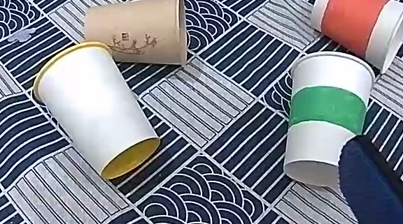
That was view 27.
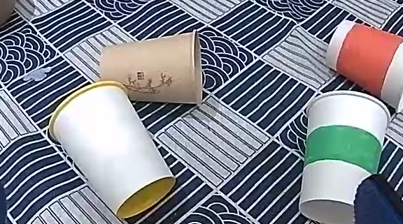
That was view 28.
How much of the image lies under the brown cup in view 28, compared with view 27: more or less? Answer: Less.
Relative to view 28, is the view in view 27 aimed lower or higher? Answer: Lower.
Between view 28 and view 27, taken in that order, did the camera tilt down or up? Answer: Down.
